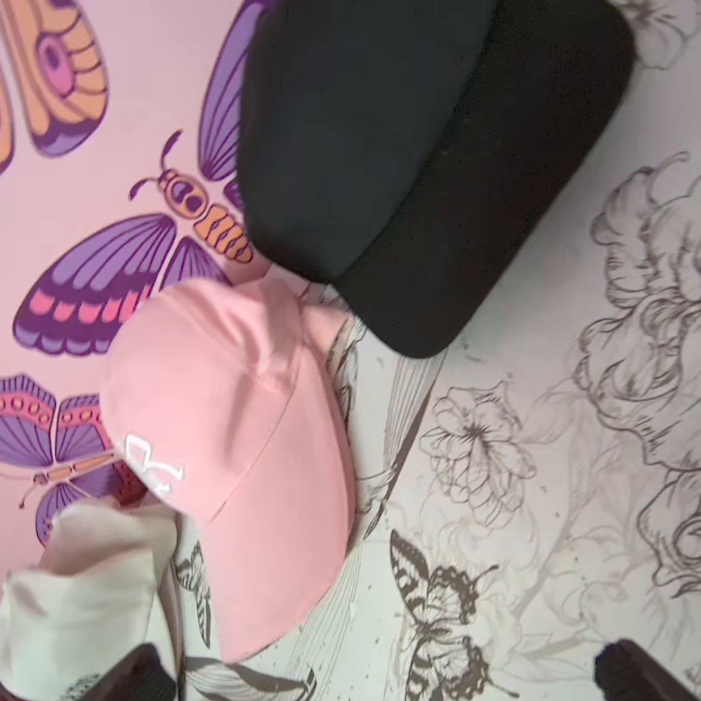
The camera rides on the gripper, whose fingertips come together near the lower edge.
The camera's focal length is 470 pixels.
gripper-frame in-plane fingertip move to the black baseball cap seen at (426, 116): 2.0 centimetres right, then 10.5 centimetres up.
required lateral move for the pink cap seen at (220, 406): Left.
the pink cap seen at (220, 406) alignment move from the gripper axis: 8.9 centimetres left, then 2.5 centimetres down.
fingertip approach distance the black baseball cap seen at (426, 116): 19.9 centimetres.
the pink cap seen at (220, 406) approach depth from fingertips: 16.3 centimetres.
